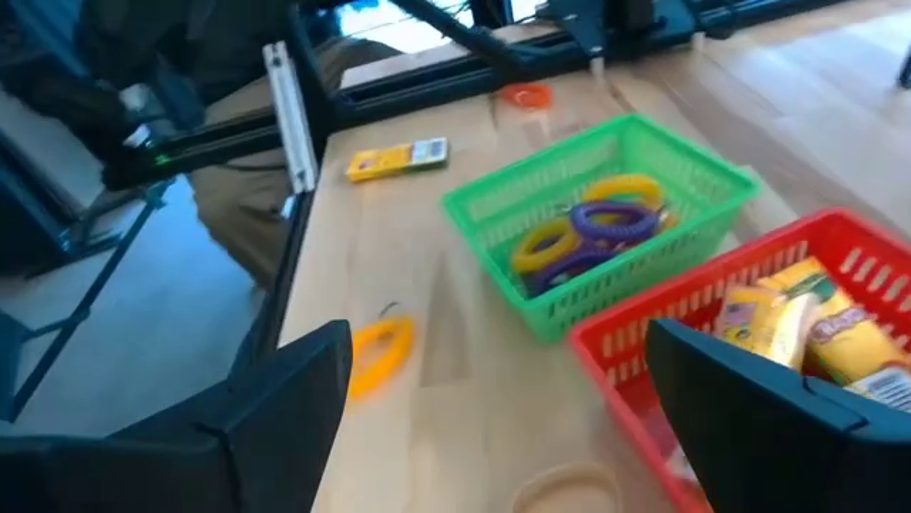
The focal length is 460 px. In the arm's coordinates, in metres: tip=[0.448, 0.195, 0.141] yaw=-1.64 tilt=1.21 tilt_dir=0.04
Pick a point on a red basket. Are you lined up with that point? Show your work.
Red basket: pixel (770, 271)
Going straight down, the gripper lands: below the image
Gap right in the image ≈ 0.116 m
Gap up in the image ≈ 0.096 m
Image right, in the arm's axes = (cos(yaw), sin(yaw)) = (cos(-1.64), sin(-1.64)) = (-0.069, -0.998)
Image up, in the arm's axes = (-sin(yaw), cos(yaw)) = (0.998, -0.069)
Move = gap right * image right + gap up * image up = 0.116 * (-0.069, -0.998) + 0.096 * (0.998, -0.069) = (0.088, -0.122) m
New position = tip + move = (0.448, 0.195) + (0.088, -0.122) = (0.536, 0.073) m
Length of the move = sqrt(0.088^2 + (-0.122)^2) = 0.150 m
Lined up (within 0.02 m)? 0.150 >= 0.02, so no
